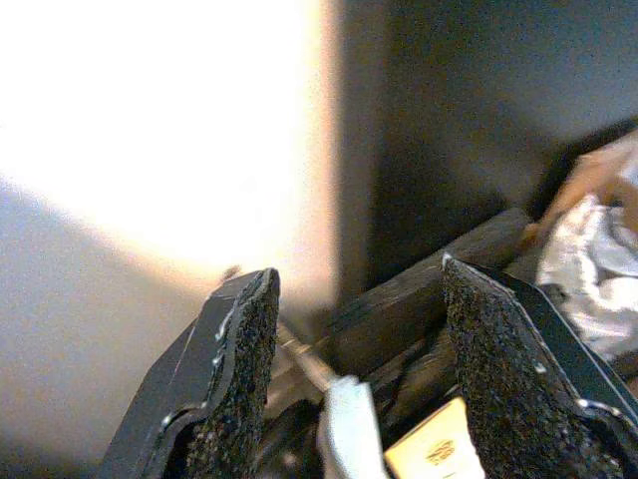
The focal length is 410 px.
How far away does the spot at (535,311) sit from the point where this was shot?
7.3 centimeters
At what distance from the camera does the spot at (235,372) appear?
7.1 centimeters
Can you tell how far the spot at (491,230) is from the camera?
42.8 centimeters
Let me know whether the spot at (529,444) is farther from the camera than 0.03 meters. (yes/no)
yes
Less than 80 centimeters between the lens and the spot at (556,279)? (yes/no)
yes
